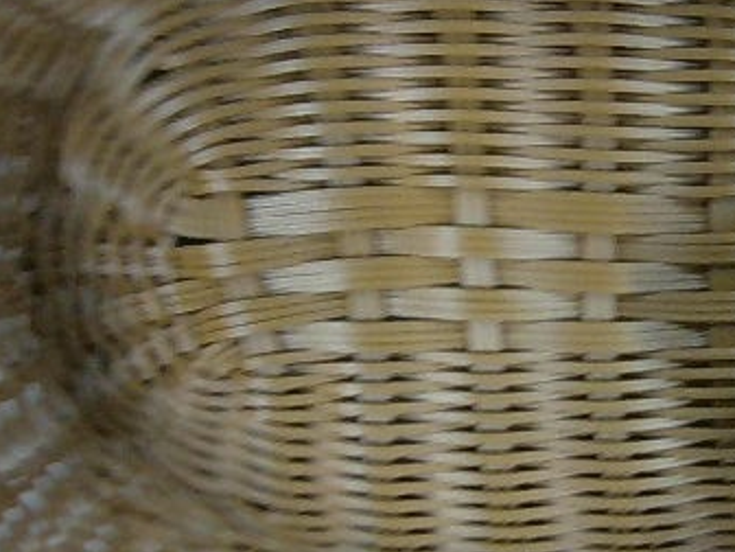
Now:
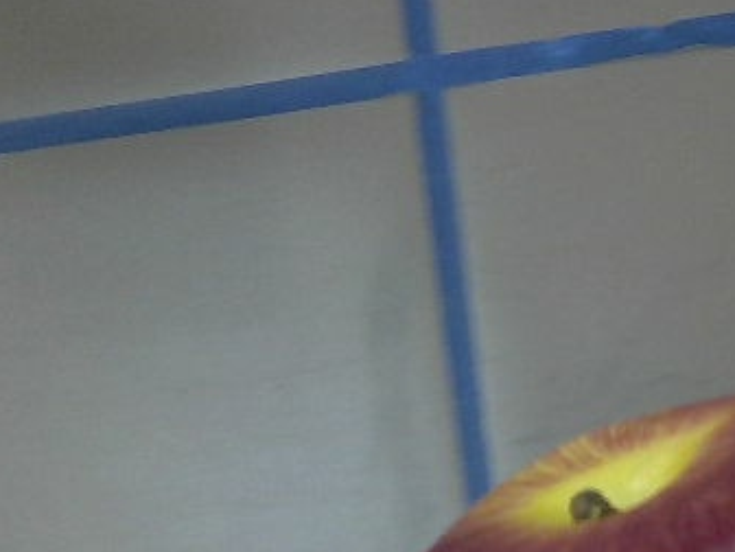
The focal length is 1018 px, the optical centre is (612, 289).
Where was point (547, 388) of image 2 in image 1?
out of view
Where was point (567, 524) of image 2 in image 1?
moved
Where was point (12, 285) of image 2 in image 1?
out of view
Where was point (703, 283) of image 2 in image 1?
out of view
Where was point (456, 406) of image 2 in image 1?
out of view
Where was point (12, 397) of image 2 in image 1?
out of view
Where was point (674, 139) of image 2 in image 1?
out of view
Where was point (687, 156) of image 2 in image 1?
out of view
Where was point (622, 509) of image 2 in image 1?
moved
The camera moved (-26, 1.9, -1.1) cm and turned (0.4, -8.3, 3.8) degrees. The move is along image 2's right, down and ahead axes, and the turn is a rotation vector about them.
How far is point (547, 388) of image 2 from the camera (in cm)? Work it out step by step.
In image 1: out of view, so can't triangulate
Depth ≈ 32.3 cm
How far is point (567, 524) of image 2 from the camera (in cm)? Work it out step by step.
In image 1: it moved, so can't triangulate
Depth ≈ 12.5 cm
